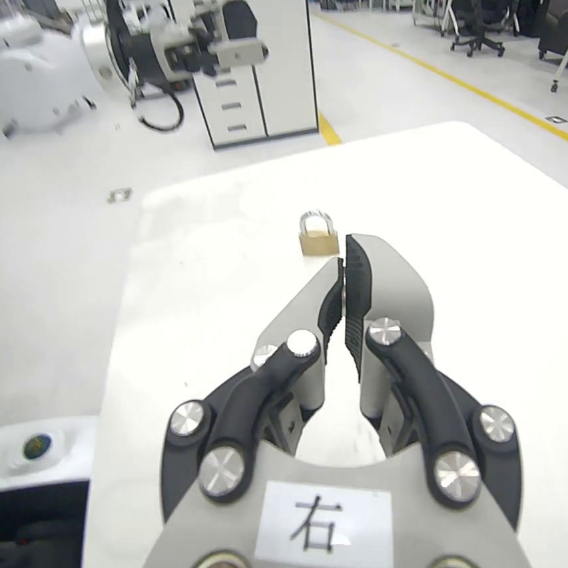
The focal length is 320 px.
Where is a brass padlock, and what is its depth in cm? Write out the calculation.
Position in the image: (316, 242)
Edge pixels: (299, 233), (335, 232)
Span in pixels = √((335 - 299)² + (233 - 232)²) = 36 px
Physical span ≈ 4.1 cm
Depth = focal length · physical span / span in pixels = 320 · 4.1 / 36 = 36.4 cm
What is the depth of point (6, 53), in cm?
224.0
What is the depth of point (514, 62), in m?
3.359
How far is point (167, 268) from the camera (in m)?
0.394
